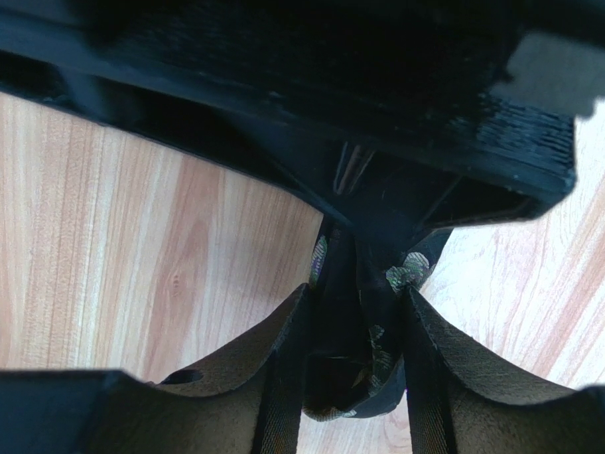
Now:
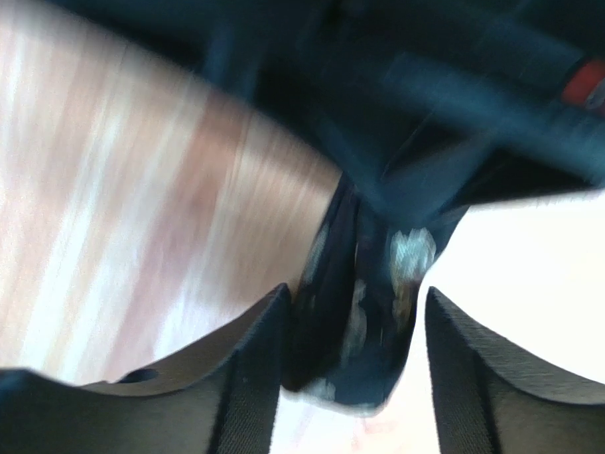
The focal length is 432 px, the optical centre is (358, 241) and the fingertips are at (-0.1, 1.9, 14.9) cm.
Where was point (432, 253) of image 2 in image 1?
[426, 267]
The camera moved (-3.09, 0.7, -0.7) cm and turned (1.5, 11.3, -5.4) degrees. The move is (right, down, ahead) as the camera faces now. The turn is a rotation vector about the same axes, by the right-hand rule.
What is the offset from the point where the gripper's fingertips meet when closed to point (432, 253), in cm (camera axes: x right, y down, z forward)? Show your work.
Match in image 1: (426, 267)
Lens distortion: small
With the camera's turn undone = (426, 267) rotated by (-1.5, -11.3, 5.4) degrees = (337, 280)
Disparity in x = 337 − 432 = -95 px
Pixels from centre = 337 − 358 = -21 px
Depth = (focal length × move right − pixels from centre × move ahead) / disparity = (432 × (-3.09) − (-21) × (-0.7)) / (-95) = (-1334.88 − 14.7) / (-95) = -1349.58 / (-95) = 14.2 cm
Right of the camera = (x − centre x) × depth / focal length = (432 − 358) × 14.2 / 432 = 2.4 cm
Down from the camera = (y − centre y) × depth / focal length = (253 − 241) × 14.2 / 432 = 0.4 cm
Offset = (right, down, depth) − fingertips = (2.4, 0.4, 14.2) − (-0.1, 1.9, 14.9) = (2.5, -1.5, -0.7) cm
Would closing now pinch that exact spot? maybe
